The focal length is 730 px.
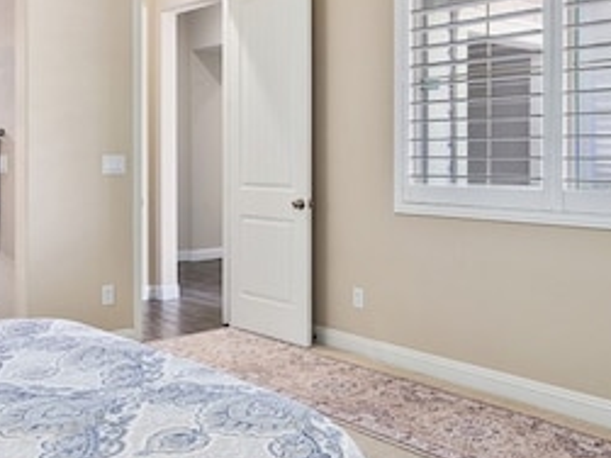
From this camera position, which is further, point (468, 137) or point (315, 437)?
point (468, 137)

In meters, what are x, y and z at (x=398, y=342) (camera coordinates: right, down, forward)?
(0.48, 0.61, 4.27)

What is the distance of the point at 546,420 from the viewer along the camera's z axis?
352 cm

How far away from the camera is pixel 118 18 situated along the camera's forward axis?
14.0ft

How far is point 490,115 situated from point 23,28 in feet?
8.41

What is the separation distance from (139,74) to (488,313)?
242cm

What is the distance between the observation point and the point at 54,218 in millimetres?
4098

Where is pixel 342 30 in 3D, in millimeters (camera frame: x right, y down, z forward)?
(205, -1204, 4398)

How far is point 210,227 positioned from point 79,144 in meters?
4.27

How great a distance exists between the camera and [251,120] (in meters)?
4.79

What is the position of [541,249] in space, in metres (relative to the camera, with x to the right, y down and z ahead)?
(1.07, 0.08, 3.65)

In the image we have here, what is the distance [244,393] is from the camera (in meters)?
1.69

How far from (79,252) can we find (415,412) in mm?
2060

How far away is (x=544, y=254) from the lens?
3641mm

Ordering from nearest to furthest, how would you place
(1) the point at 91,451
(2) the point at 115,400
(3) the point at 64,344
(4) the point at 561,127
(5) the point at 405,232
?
1. (1) the point at 91,451
2. (2) the point at 115,400
3. (3) the point at 64,344
4. (4) the point at 561,127
5. (5) the point at 405,232

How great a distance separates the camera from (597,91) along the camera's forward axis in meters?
3.38

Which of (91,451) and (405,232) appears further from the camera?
(405,232)

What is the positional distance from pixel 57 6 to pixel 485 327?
2897mm

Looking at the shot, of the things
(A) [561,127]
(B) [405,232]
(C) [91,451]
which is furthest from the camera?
(B) [405,232]

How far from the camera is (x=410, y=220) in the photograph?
13.7 feet

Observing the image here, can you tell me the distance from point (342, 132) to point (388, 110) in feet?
1.17

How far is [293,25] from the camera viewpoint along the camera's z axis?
446 cm

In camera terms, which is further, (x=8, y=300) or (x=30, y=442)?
(x=8, y=300)
